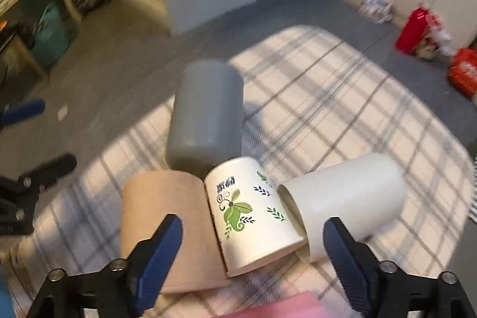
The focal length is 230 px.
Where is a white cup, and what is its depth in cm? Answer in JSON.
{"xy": [256, 233], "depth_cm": 14.7}
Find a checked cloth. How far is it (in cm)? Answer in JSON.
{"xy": [320, 105], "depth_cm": 27.5}
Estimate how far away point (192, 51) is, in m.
1.043
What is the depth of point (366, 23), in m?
1.238
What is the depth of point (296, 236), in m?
0.152
